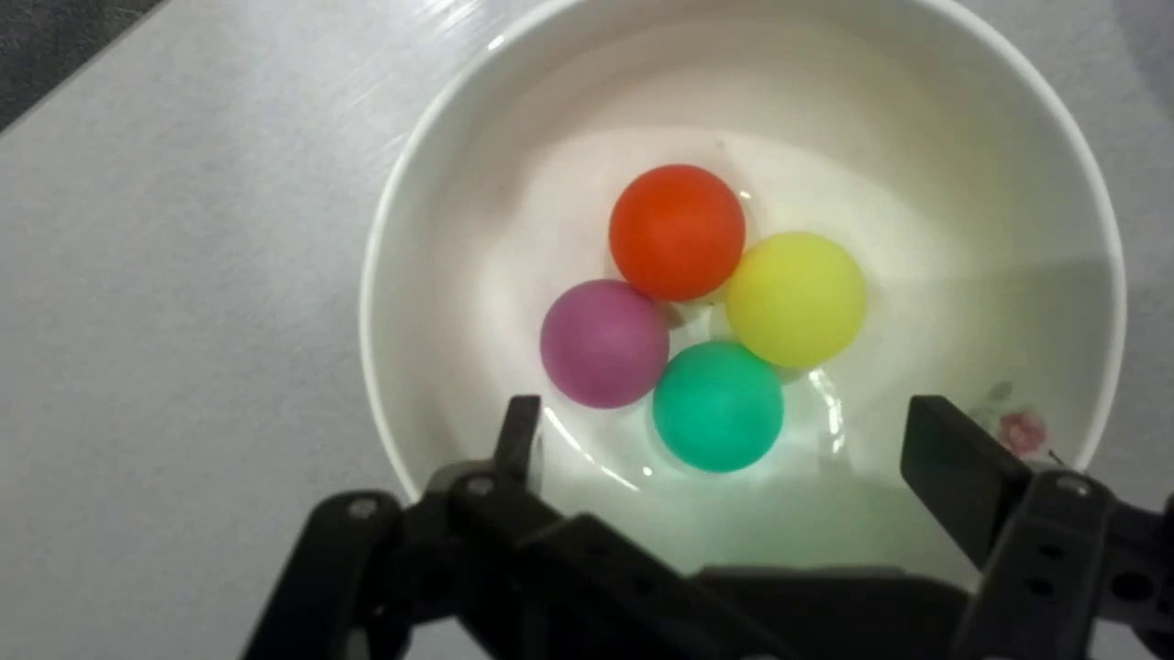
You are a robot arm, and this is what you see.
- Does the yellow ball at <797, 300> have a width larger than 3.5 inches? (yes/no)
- no
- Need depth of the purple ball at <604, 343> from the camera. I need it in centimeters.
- 19 centimeters
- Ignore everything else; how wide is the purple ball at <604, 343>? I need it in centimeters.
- 4 centimeters
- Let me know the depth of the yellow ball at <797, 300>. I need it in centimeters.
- 18 centimeters
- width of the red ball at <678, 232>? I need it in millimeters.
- 38 millimeters
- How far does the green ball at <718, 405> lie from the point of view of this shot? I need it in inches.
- 7 inches
